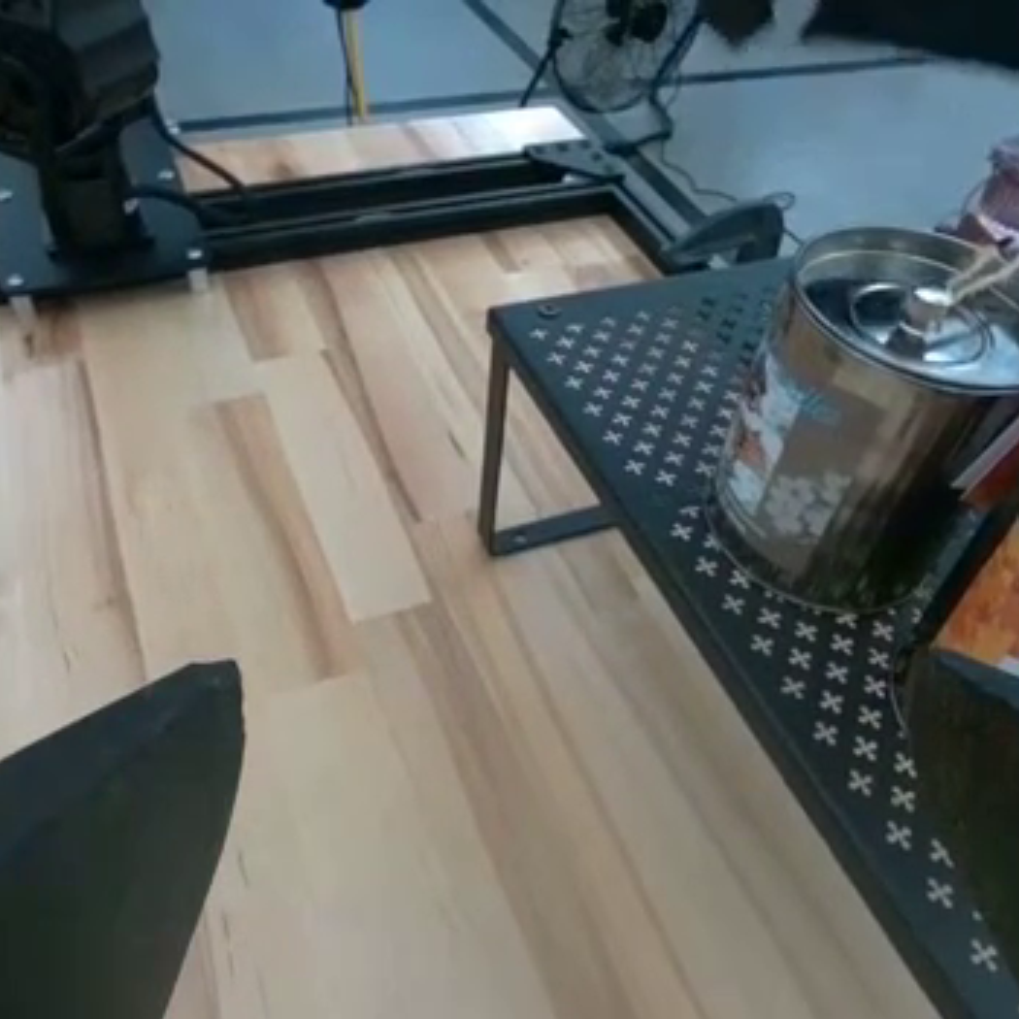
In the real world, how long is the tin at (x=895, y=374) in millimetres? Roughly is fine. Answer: 114
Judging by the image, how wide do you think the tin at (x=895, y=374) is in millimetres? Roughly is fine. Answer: 61
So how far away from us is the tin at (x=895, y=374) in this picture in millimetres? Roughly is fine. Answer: 232
